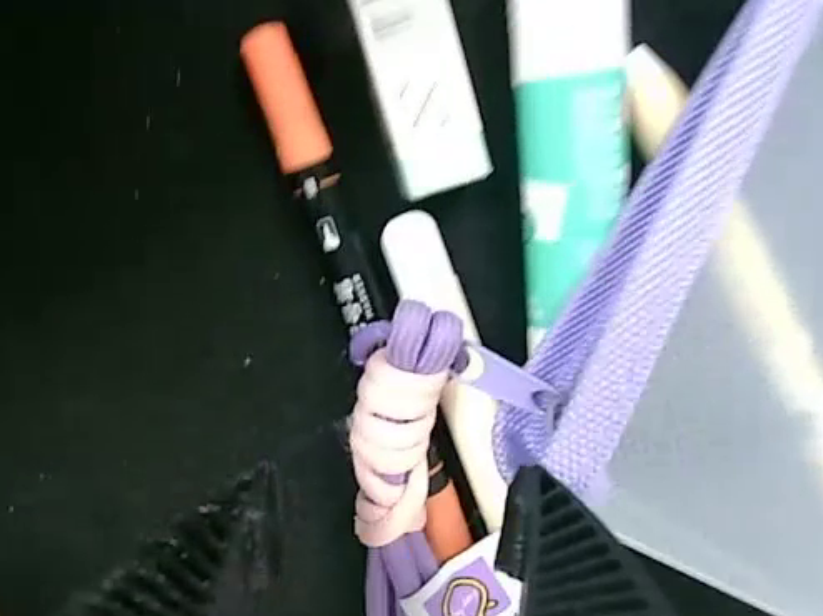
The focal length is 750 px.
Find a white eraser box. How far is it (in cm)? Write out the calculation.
Position in the image: (420, 85)
Edges: (376, 102), (469, 76)
Size in the image = sqrt((469 - 376)^2 + (102 - 76)^2) = 97 px
True size ≈ 1.7 cm
Distance = focal length * true size / size in the image = 750 * 1.7 / 97 = 13.1 cm
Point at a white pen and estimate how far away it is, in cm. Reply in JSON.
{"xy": [425, 268], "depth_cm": 15.0}
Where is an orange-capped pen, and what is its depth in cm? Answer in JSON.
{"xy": [302, 140], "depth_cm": 14.0}
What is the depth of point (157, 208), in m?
0.152
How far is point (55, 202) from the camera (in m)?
0.151
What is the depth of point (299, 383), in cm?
16.3
